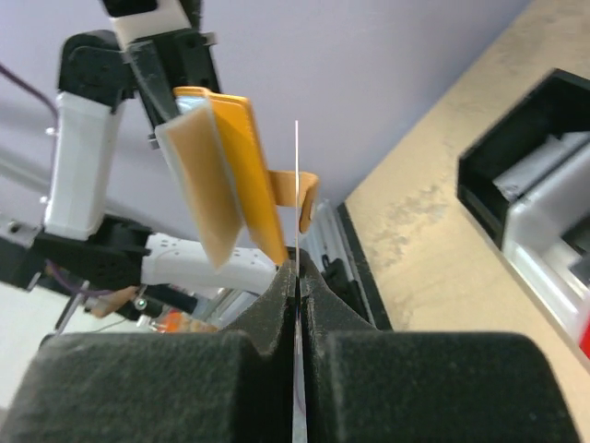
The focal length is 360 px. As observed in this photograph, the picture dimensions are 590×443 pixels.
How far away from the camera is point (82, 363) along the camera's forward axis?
3.3 centimetres

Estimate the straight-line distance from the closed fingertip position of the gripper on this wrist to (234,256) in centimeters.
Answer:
40.3

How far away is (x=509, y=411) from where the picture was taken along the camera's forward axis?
0.099 feet

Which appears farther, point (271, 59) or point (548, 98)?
point (271, 59)

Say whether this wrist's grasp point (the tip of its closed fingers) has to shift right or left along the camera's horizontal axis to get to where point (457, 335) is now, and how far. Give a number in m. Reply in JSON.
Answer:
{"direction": "right", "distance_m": 0.016}

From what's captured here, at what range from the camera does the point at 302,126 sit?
74.2 cm

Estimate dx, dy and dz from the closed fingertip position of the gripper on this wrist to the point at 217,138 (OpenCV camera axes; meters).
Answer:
(-0.052, -0.071, 0.078)

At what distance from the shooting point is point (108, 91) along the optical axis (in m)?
0.369

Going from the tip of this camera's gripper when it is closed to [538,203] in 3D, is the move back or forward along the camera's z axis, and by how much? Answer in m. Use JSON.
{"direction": "forward", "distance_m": 0.203}

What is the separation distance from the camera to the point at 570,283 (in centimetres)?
34.5

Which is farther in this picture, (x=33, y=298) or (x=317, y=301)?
(x=33, y=298)

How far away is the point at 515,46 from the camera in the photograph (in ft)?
1.939

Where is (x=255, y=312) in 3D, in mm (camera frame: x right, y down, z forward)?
(-11, 21, 90)

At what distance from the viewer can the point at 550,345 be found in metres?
0.353

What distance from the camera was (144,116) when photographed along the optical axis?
686 millimetres

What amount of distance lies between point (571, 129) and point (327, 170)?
462 mm

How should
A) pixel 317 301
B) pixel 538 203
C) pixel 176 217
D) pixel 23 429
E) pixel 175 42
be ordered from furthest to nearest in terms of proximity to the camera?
pixel 176 217, pixel 538 203, pixel 175 42, pixel 317 301, pixel 23 429

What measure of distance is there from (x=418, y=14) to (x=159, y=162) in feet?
1.880

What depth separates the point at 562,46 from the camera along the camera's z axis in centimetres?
51.2

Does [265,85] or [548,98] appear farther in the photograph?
[265,85]

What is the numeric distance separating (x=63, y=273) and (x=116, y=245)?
3.17 inches

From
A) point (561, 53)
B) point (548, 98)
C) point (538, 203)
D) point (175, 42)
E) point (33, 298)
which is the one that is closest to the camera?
point (175, 42)

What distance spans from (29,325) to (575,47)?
3074 millimetres

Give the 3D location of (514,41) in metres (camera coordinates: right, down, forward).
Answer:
(0.357, -0.309, 0.597)

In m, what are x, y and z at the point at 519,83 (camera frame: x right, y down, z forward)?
(0.333, -0.218, 0.545)

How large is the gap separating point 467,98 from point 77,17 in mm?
670

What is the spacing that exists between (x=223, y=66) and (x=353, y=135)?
0.291 m
